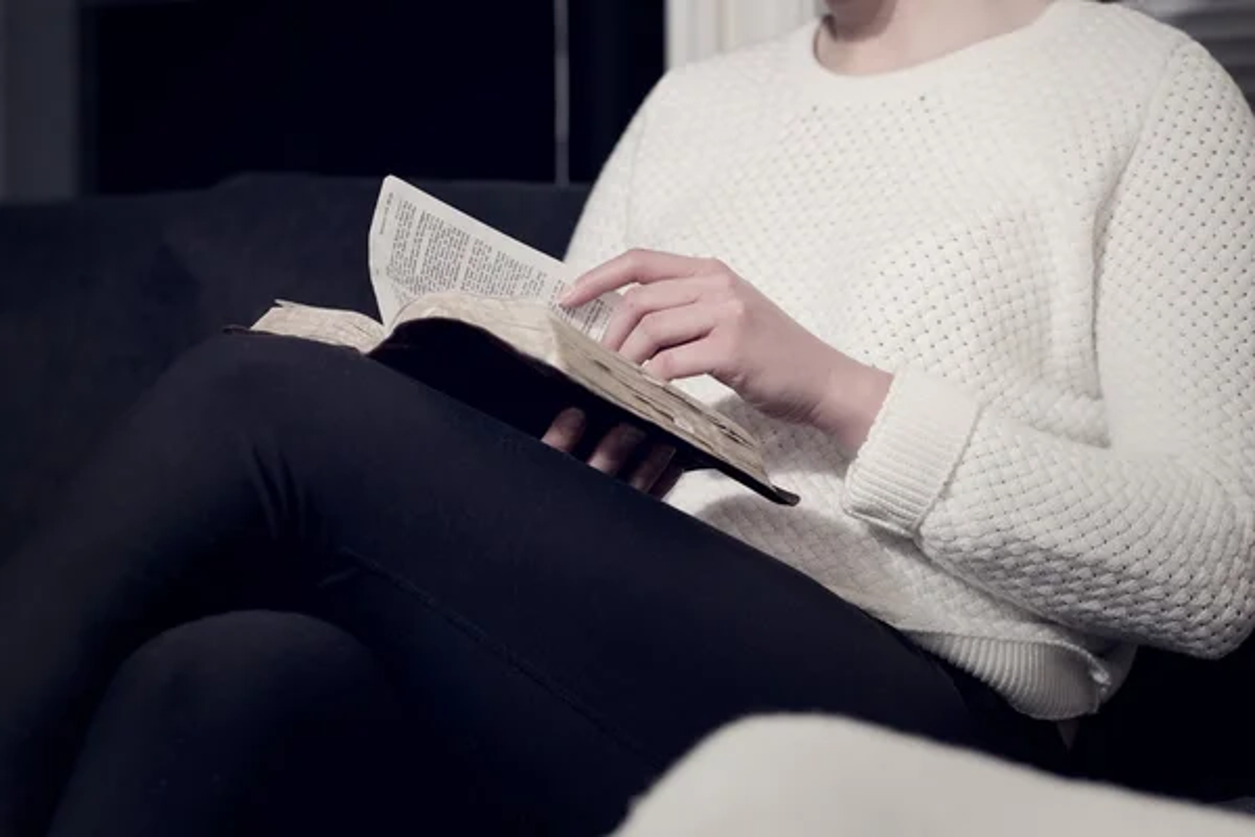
Let me know the depth of the ribbed cuff at pixel (910, 453). (Unit: m) Just the number.
1.32

What depth would a depth sensor at the camera report for the open book at pixel (509, 329), in m? Just the number.
1.18

Is point (971, 373) further back in the scene than point (141, 264)?
No

Along the viewing direction, how far away is point (1036, 65), in m? Just the number.
1.51

